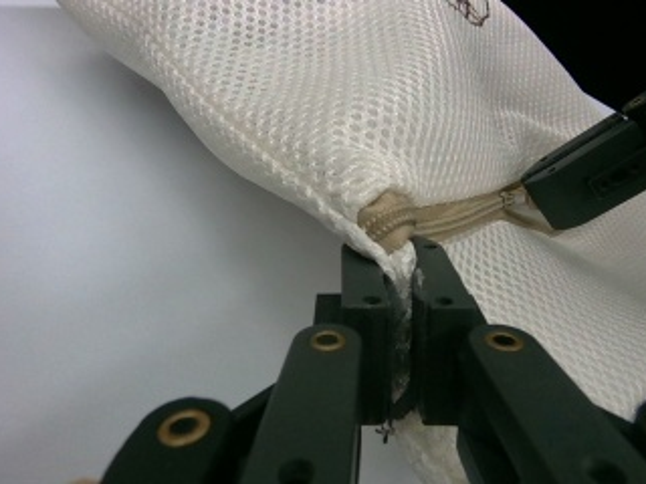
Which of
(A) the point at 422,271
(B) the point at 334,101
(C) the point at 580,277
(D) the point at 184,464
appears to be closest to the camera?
(D) the point at 184,464

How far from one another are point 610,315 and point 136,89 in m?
0.261

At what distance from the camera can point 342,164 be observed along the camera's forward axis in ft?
0.362

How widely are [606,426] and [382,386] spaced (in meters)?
0.037

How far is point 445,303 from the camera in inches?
3.10

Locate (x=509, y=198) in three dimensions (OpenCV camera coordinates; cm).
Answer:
(8.7, -2.0, 19.8)

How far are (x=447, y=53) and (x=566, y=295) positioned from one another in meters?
0.115

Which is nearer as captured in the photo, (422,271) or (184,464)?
(184,464)

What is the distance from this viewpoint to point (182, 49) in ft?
0.494

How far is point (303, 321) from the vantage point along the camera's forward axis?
0.169m

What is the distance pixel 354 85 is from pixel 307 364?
11.1 cm

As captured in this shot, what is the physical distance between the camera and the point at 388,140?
141mm

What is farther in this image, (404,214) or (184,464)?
(404,214)

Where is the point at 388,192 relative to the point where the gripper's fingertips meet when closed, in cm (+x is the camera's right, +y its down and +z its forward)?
(0.0, -2.0, 0.2)

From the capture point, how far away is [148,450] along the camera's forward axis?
0.054 m

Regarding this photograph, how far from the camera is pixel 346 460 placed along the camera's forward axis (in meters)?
0.049

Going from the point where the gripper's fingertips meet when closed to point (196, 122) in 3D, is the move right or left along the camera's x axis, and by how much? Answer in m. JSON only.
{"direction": "left", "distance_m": 0.056}

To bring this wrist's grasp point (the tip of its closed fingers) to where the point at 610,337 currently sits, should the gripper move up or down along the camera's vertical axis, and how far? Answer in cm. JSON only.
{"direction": "down", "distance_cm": 3.2}

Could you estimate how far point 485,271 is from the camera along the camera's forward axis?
0.582 ft

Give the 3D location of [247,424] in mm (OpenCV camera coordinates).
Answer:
(-11, 26, 64)

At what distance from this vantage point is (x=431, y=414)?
78 mm

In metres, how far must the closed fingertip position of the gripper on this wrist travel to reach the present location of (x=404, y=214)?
0.016

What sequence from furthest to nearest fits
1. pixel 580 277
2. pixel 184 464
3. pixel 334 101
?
pixel 580 277 > pixel 334 101 > pixel 184 464

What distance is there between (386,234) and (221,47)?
93mm

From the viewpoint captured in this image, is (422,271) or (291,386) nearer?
(291,386)

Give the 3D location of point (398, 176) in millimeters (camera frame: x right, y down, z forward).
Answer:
(21, -18, 122)

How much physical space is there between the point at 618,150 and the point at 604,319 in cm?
7.2
